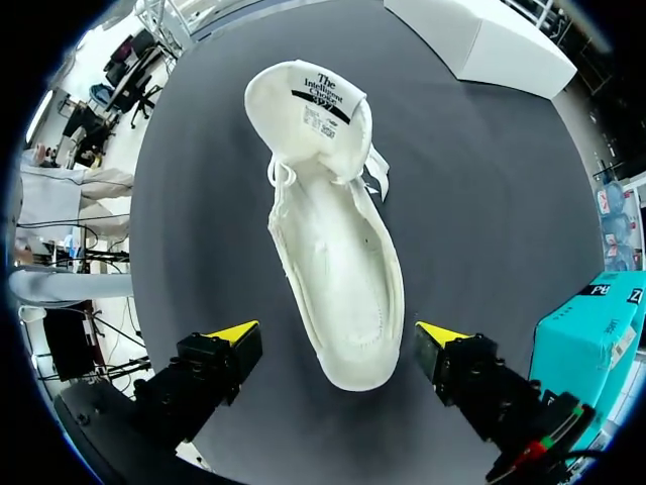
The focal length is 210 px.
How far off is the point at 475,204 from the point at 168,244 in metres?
0.442

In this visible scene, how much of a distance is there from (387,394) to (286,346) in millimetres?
137

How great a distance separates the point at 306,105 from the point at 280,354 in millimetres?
249

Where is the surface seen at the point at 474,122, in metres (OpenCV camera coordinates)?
(0.196, -0.180, 0.217)

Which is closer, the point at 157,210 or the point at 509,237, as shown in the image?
the point at 509,237

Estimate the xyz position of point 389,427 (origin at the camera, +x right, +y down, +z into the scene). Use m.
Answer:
(0.068, 0.242, 0.204)

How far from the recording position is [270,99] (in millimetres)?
83

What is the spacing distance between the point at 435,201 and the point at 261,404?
349 millimetres

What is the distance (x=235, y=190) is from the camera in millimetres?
248

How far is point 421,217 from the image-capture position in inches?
8.65

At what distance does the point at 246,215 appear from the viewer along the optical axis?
0.243 meters

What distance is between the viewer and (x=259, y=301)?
0.766 ft

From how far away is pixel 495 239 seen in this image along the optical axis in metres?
0.207

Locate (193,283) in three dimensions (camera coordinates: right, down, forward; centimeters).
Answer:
(-20.5, 4.9, 24.7)

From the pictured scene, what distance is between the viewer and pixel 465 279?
20.9cm

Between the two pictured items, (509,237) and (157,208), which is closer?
(509,237)

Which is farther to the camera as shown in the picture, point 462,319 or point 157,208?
point 157,208

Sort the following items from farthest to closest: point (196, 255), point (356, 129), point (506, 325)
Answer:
point (196, 255), point (506, 325), point (356, 129)

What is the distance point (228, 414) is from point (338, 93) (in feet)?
1.348

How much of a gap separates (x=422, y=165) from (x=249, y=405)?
39.9cm

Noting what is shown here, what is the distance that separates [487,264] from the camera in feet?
0.678

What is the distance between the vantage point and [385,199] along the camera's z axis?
0.736 ft

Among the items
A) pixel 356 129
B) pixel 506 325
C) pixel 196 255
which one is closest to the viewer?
pixel 356 129
